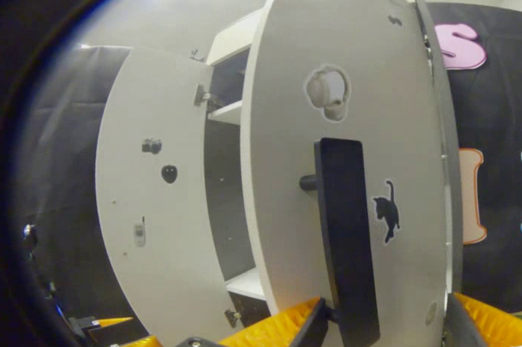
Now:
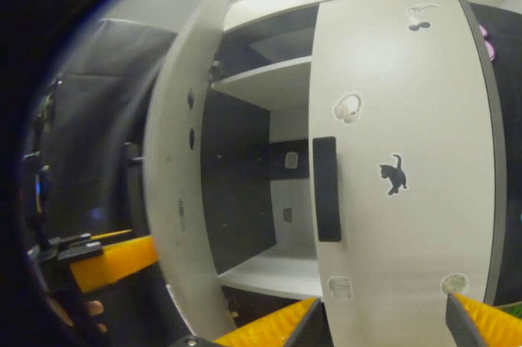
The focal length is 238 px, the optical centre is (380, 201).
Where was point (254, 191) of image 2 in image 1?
hidden
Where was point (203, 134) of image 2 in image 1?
[205, 160]
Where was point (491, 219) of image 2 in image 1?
[447, 241]
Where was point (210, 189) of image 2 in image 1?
[214, 209]
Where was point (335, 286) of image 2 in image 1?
hidden
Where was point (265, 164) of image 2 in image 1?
hidden
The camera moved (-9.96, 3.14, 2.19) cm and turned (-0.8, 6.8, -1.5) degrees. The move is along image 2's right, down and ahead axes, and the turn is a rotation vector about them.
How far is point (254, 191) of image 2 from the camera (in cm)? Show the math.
In image 1: hidden, so can't triangulate
Estimated depth ~ 57.7 cm
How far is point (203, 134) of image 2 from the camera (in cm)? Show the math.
In image 1: (205, 160)
Lens distortion: too large to triangulate
Estimated depth ~ 36.4 cm
